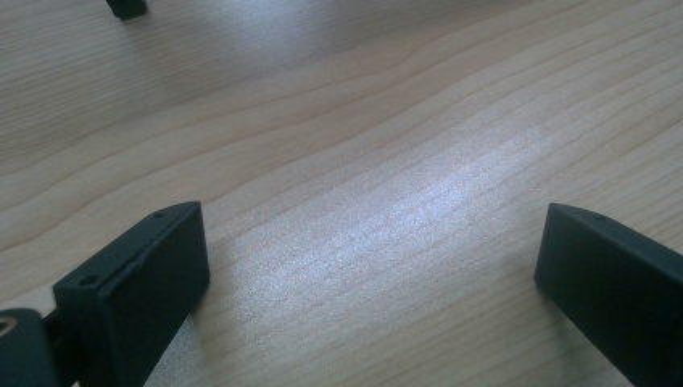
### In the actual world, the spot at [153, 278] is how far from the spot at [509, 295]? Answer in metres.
The distance is about 0.090 metres.

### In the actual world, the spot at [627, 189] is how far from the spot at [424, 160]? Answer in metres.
The distance is about 0.066 metres.

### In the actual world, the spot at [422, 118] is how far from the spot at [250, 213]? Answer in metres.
The distance is about 0.068 metres.

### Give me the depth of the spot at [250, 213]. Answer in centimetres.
10.8 centimetres, roughly.

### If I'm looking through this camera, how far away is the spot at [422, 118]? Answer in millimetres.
It's 125 millimetres away.

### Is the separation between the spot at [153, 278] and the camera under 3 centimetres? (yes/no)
No

